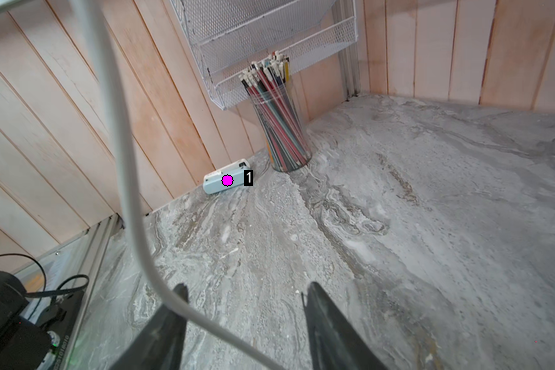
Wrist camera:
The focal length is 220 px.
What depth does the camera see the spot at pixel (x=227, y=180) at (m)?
0.448 m

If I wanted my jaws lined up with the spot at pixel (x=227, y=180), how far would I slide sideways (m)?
0.032 m left

